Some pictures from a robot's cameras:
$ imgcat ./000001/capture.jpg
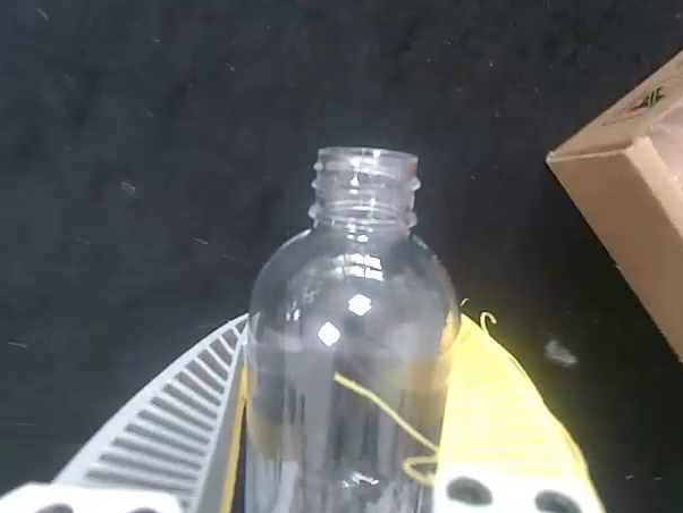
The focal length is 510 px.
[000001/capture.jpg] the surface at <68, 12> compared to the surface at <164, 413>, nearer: The surface at <164, 413>.
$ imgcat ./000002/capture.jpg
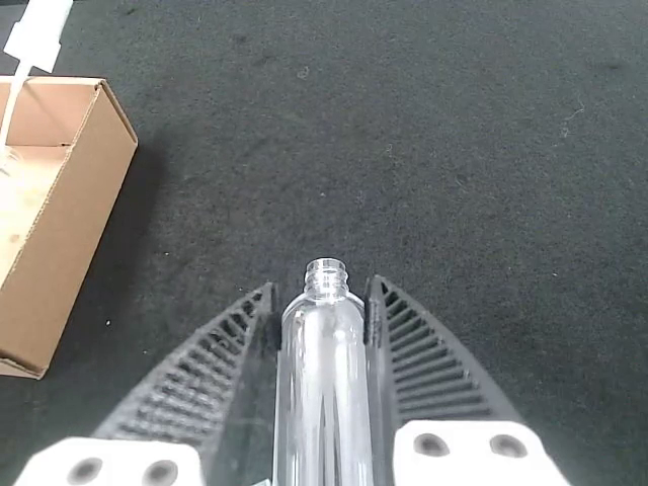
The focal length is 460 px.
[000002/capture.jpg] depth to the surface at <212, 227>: 265 millimetres.
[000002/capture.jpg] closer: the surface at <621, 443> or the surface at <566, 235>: The surface at <621, 443>.
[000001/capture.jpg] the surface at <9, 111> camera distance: 185 millimetres.
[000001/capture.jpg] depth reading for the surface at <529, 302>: 197 millimetres.
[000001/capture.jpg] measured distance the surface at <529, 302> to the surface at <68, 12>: 199 millimetres.
